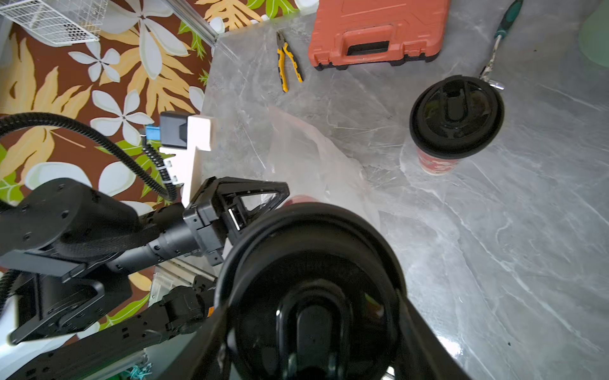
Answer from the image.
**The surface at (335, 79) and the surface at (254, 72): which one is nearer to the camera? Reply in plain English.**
Between the surface at (335, 79) and the surface at (254, 72), the one closer to the camera is the surface at (335, 79).

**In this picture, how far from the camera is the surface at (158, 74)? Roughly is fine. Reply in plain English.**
Along the camera's viewing axis, the surface at (158, 74) is 65 centimeters out.

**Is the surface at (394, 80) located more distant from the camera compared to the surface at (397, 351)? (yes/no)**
yes

